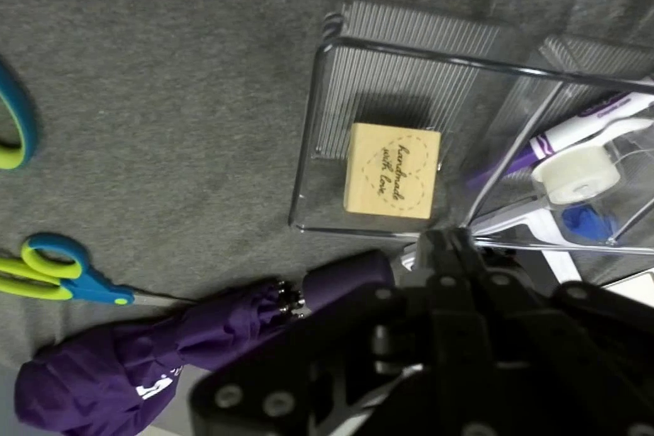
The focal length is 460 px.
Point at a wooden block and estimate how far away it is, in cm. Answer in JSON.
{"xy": [392, 151], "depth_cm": 26.5}
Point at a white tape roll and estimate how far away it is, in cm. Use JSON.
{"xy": [576, 173], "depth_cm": 31.6}
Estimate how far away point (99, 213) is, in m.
0.326
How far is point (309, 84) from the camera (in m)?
0.255
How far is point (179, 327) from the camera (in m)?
0.417
